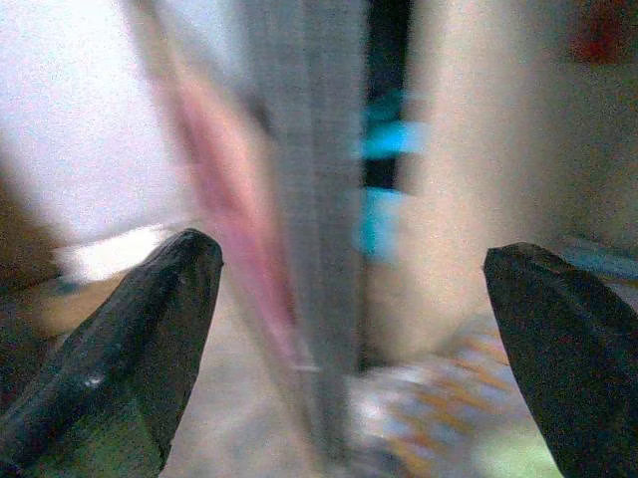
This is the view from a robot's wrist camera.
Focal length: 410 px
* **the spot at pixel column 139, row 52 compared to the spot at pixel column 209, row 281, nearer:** The spot at pixel column 209, row 281
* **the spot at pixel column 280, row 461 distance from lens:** 32 inches
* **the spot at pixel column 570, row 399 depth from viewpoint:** 3 inches
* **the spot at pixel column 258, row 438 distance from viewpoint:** 34 inches
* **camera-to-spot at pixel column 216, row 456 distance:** 33 inches
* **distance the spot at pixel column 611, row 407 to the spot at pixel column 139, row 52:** 44 inches
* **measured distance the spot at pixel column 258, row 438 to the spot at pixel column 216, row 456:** 4 inches
